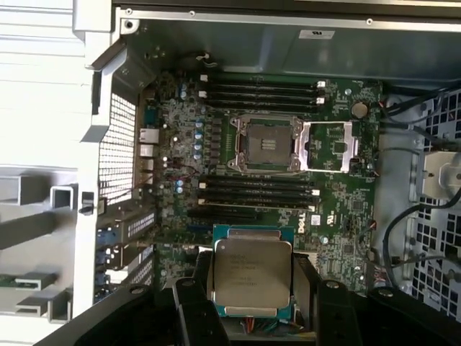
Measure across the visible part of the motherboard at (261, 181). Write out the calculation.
True size ≈ 29.4 cm
Endpoints: (150, 179), (374, 184)
Apparent size = √((374 − 150)² + (184 − 179)²) = 224 px
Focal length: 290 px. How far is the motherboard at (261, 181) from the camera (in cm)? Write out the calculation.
Depth = focal length × true size / apparent size = 290 × 29.4 / 224 = 38.1 cm
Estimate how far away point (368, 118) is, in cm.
36.9
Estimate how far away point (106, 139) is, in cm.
26.8
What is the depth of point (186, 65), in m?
0.357
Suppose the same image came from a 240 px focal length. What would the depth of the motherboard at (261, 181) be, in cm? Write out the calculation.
Depth = focal length × true size / apparent size = 240 × 29.4 / 224 = 31.5 cm
